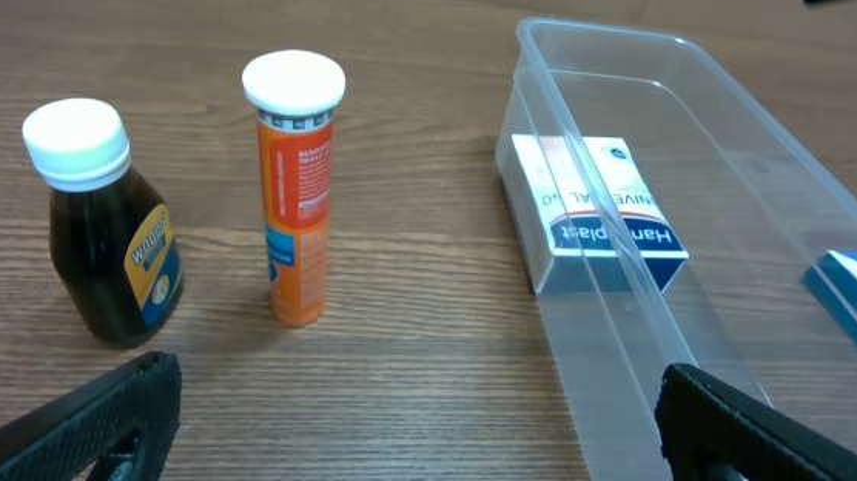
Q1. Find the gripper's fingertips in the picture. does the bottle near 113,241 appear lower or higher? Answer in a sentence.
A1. The bottle near 113,241 is higher in the picture.

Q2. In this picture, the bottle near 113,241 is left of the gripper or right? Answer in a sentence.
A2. The answer is left.

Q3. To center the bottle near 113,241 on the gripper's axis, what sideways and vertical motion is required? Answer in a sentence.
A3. It's 11.7 cm left and 2.4 cm down in the gripper's frame.

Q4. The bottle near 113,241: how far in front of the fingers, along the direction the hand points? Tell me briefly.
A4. Something like 9.4 cm.

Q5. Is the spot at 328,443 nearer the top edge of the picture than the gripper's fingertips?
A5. No.

